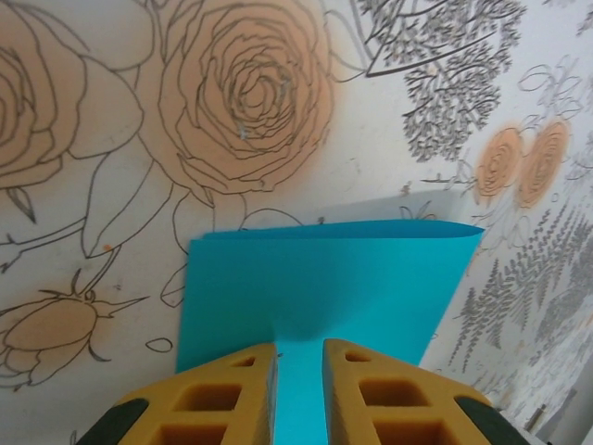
The depth of pixel (531,93) is 0.127 m.
The vector from pixel (217,73) to pixel (564,379) has a length of 0.587 m.
The camera sees pixel (217,73) at a depth of 0.062 m.
